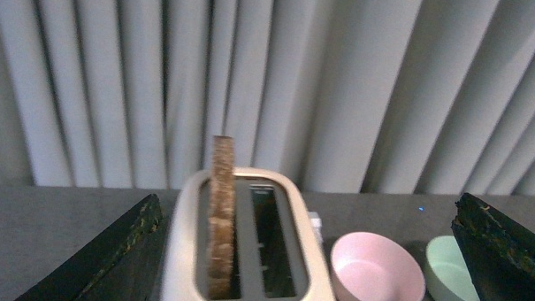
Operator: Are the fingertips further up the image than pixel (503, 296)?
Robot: yes
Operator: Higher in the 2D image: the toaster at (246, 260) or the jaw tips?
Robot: the jaw tips
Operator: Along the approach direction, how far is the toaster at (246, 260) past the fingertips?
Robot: approximately 11.7 cm
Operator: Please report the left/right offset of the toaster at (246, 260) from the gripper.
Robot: left 3.0 cm
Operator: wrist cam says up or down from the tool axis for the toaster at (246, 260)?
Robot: down
